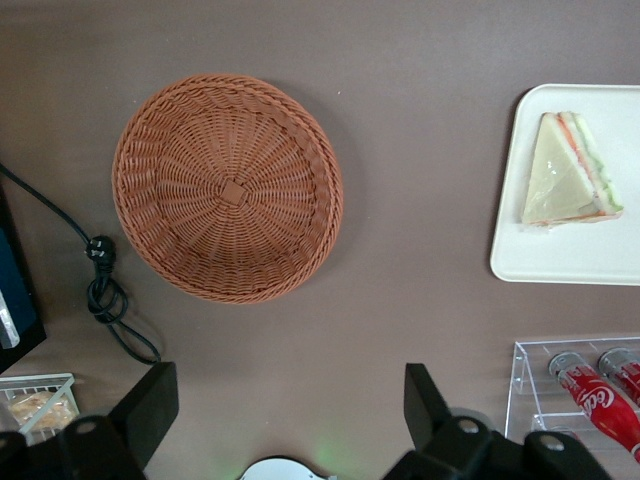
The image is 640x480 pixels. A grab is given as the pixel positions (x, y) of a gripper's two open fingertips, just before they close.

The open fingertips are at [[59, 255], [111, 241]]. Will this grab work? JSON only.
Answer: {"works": false, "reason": "off_balance"}

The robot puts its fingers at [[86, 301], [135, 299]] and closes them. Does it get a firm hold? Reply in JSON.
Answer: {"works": true}

